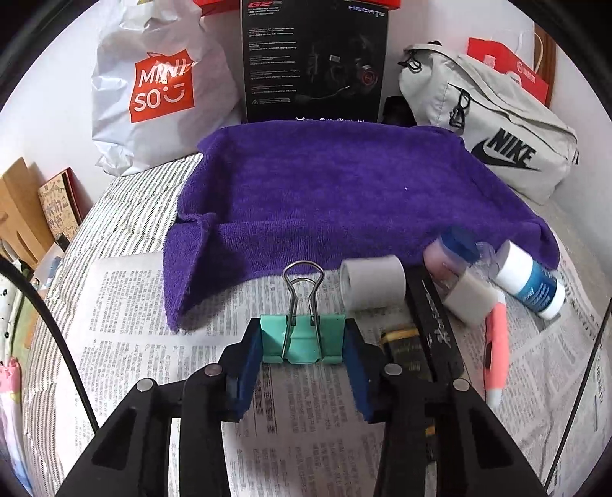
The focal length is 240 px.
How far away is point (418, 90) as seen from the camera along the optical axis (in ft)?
0.878

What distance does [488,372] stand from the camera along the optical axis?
0.096 metres

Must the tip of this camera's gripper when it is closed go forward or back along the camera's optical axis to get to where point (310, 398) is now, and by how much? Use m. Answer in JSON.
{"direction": "back", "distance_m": 0.029}

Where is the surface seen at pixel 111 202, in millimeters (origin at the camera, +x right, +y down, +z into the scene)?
(-246, -83, 220)

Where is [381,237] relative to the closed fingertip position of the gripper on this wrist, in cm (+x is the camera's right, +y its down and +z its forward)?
(4.7, -5.2, 0.3)

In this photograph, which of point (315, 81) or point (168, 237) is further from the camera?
point (315, 81)

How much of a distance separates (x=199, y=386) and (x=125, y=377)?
8.3cm

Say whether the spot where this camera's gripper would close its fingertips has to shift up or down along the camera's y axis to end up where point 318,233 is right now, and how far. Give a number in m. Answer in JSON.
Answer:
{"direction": "up", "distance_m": 0.053}

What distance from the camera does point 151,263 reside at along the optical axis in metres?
0.153

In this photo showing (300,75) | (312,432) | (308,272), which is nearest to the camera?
(312,432)

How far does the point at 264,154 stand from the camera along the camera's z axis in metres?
0.251

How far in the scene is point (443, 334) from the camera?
11.0cm

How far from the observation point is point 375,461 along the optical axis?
0.078 meters

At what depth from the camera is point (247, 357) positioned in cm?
8.4

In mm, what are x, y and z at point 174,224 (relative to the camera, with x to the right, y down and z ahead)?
(-75, -25, 123)

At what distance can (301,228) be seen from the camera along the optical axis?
0.126 metres

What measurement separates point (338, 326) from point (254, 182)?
6.50 inches

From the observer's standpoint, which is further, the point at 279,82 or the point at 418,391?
the point at 279,82

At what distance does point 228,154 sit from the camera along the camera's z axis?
0.226 m

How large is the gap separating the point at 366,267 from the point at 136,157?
32.7 cm

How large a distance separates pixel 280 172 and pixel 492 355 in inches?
9.37

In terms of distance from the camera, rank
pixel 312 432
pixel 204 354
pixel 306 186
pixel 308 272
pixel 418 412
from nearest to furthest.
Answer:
pixel 418 412, pixel 312 432, pixel 204 354, pixel 308 272, pixel 306 186

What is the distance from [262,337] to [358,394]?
0.054 metres

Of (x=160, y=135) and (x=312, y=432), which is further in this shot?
(x=160, y=135)

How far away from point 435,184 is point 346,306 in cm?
19.6

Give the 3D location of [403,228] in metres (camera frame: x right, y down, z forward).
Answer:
(0.060, -0.023, 0.129)

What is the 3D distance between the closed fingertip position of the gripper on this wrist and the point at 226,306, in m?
0.046
